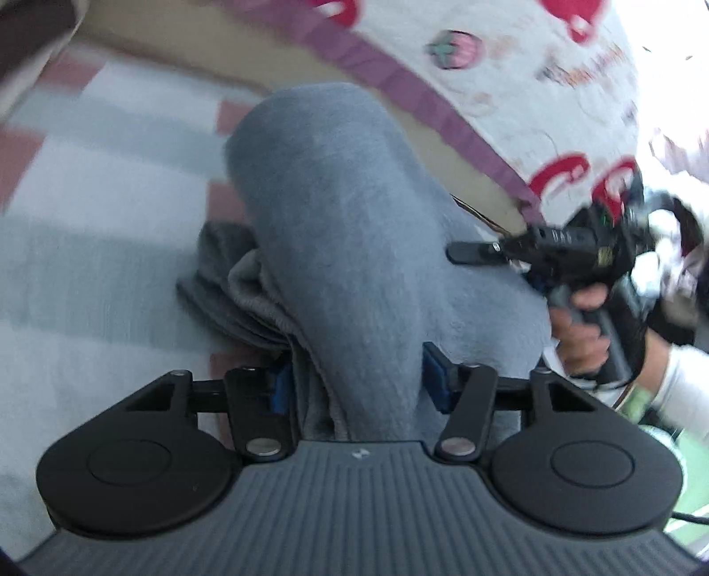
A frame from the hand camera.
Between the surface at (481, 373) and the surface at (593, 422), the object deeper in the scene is the surface at (481, 373).
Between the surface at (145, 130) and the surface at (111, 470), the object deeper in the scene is the surface at (145, 130).
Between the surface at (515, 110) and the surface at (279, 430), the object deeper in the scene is the surface at (515, 110).
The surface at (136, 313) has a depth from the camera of 0.139 m.
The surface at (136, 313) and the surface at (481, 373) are 0.155 m apart.
